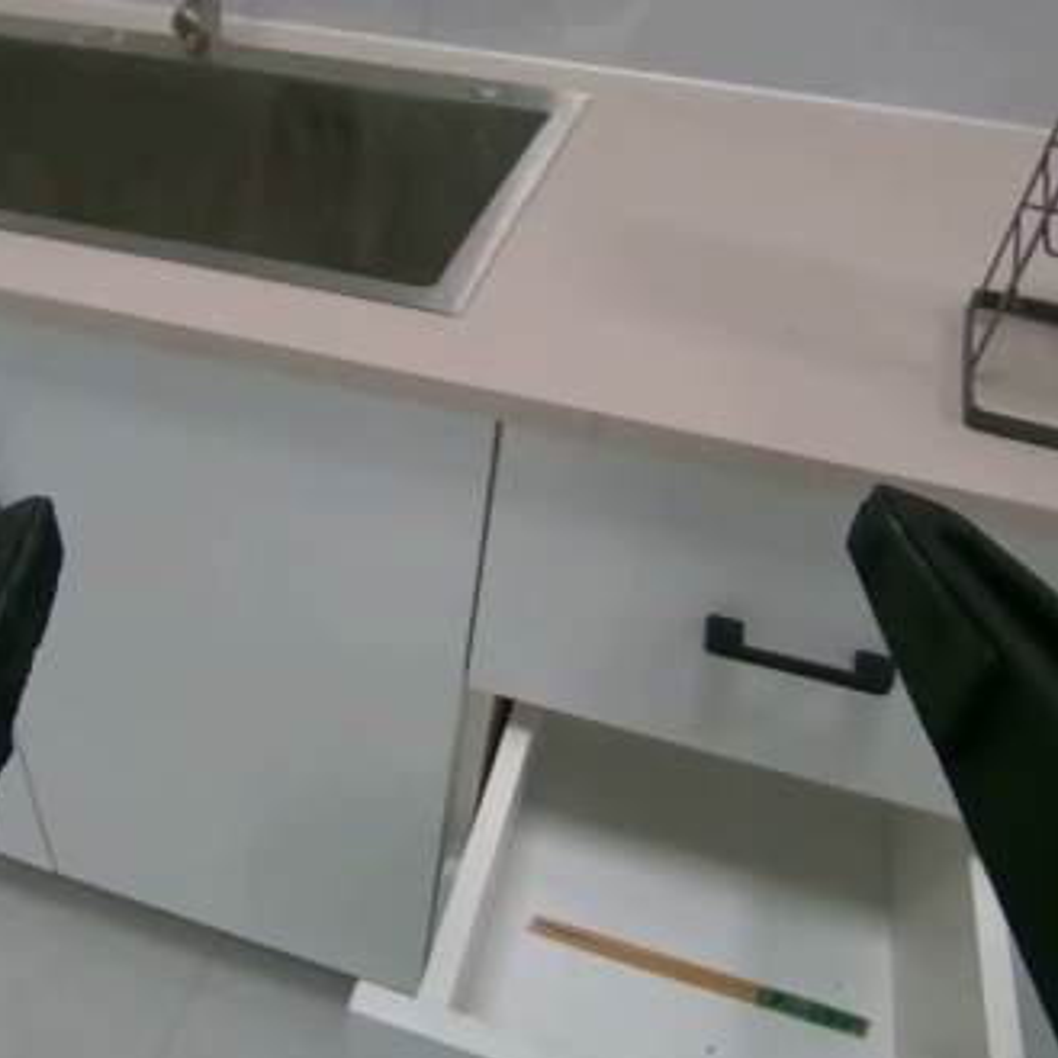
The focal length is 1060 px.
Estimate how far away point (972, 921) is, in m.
0.646
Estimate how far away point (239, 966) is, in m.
1.066
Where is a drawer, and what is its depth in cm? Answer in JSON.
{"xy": [802, 885], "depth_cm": 80.5}
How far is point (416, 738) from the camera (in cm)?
74.8
